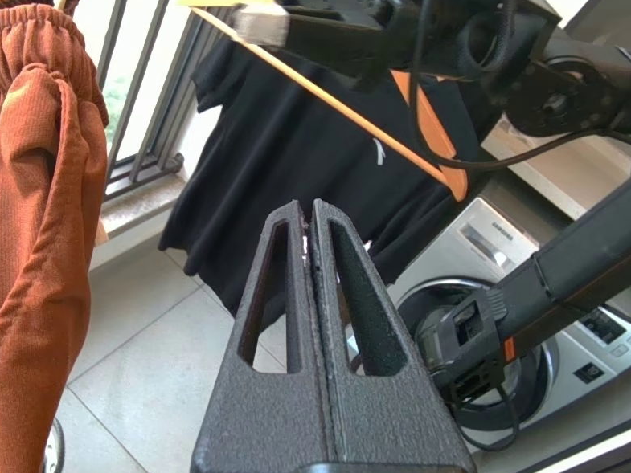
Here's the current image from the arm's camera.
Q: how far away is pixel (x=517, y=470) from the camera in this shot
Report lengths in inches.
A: 58.9 inches.
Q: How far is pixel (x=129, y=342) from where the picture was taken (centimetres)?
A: 148.7 centimetres.
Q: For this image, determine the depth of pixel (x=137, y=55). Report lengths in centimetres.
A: 132.8 centimetres.
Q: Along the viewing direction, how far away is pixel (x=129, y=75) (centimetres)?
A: 134.6 centimetres.
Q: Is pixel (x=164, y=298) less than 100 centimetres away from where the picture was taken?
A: Nope.
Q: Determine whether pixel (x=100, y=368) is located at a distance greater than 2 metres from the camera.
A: Nope.
